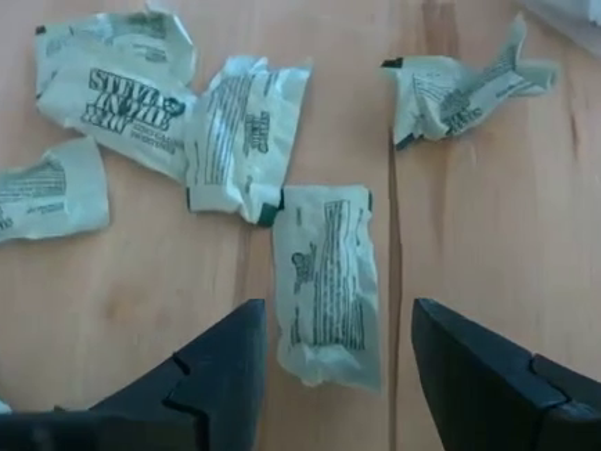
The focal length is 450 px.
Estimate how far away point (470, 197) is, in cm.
13.1
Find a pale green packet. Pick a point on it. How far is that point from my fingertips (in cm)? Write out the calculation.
Where the fingertips would meet: at (349, 324), depth: about 10.9 cm
Pale green packet: at (452, 96), depth: about 13.2 cm
Ahead = object depth - fingertip depth = 13.2 - 10.9 = 2.3 cm
Right of the fingertips: about 3.3 cm
Down from the fingertips: about -6.3 cm
Distance = sqrt(ahead^2 + right^2 + down^2) = sqrt(2.3^2 + 3.3^2 + (-6.3)^2) = 7.5 cm
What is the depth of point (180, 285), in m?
0.128
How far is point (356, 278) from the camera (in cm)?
11.9
